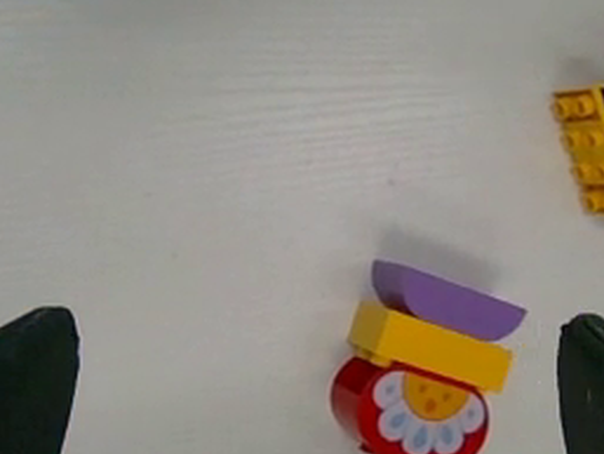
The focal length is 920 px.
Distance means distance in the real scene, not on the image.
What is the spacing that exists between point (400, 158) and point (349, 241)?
44 mm

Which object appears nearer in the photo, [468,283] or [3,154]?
[3,154]

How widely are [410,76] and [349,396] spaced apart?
0.467 ft

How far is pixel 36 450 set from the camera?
133mm

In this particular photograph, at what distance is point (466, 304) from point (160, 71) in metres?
0.158

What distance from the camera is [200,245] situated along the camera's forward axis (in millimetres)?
379

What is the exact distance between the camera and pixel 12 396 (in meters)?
0.123

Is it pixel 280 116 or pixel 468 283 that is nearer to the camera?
pixel 280 116

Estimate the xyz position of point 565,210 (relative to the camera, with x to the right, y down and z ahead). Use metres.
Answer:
(0.127, -0.008, 0.436)

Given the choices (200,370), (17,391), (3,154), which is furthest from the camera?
(200,370)

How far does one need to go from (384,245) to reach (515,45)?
0.113 meters

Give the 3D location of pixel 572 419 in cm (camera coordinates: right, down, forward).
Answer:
(4.1, 2.9, 13.6)

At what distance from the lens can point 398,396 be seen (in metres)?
0.378

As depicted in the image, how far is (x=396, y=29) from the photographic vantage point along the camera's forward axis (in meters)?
0.404

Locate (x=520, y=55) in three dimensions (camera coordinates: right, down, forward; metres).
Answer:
(0.102, -0.080, 0.425)

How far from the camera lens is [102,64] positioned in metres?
0.364

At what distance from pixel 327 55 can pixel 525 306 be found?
0.151 meters

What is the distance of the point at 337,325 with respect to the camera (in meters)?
0.400

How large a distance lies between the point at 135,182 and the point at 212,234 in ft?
0.124

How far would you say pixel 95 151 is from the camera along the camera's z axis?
364mm

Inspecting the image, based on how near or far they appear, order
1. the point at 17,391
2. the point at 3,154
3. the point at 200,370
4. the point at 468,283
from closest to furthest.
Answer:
the point at 17,391, the point at 3,154, the point at 200,370, the point at 468,283

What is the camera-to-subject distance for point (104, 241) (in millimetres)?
367

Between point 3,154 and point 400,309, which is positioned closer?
point 3,154
